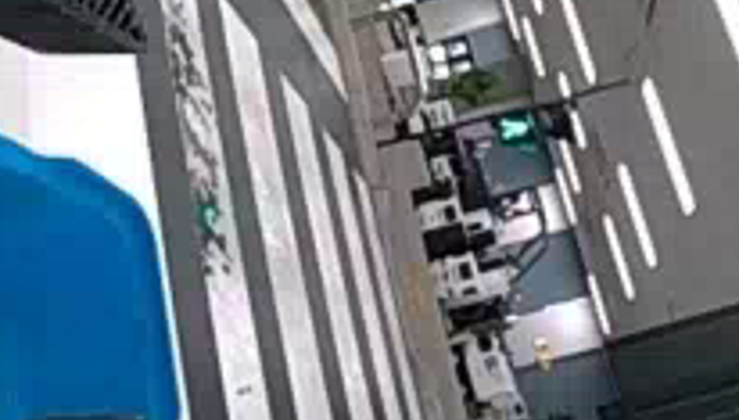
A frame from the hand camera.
### What is the distance between the camera and the spot at (701, 227)? Give it in m. Digits only.
6.22

### how far the spot at (701, 227) from the spot at (295, 19)
Give it in m. Digits only.
3.63

### What distance separates the spot at (683, 87) from the camera? Give it in m. Digits only.
5.72

### Between the spot at (213, 317) and the spot at (629, 8), what's the distance? Give it in m. Digits only.
4.92

